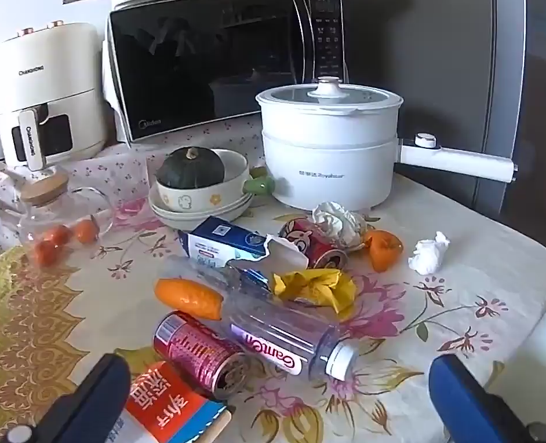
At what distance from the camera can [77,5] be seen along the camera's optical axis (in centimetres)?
67.4

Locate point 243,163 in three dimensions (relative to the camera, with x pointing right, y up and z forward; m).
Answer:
(-0.048, 0.096, 0.575)

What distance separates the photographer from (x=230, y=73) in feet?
2.031

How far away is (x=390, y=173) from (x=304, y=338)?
0.368 meters

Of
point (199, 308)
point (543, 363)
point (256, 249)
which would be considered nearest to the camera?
point (199, 308)

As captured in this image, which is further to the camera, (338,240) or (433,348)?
(338,240)

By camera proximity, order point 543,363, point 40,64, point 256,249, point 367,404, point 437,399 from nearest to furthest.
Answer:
point 437,399, point 367,404, point 256,249, point 543,363, point 40,64

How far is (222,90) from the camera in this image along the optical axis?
24.86 inches

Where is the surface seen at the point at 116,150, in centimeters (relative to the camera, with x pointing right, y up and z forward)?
(-30.5, 14.4, 64.5)

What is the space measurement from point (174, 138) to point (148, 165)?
72 millimetres

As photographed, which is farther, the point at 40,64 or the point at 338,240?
the point at 40,64

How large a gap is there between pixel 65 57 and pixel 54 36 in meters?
0.050

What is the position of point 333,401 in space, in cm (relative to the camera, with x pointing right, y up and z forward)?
(5.3, -15.5, 27.8)

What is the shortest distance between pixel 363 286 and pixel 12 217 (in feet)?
2.071

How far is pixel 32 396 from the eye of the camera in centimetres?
27.9

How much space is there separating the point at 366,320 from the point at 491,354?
0.461ft

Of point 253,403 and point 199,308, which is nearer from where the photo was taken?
point 253,403

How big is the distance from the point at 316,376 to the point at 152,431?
144 mm

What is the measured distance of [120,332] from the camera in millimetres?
366

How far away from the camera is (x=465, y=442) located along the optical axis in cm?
7.4

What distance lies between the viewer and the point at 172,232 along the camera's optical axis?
1.790 feet

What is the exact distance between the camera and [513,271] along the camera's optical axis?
39.9 cm

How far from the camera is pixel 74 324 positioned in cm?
37.6
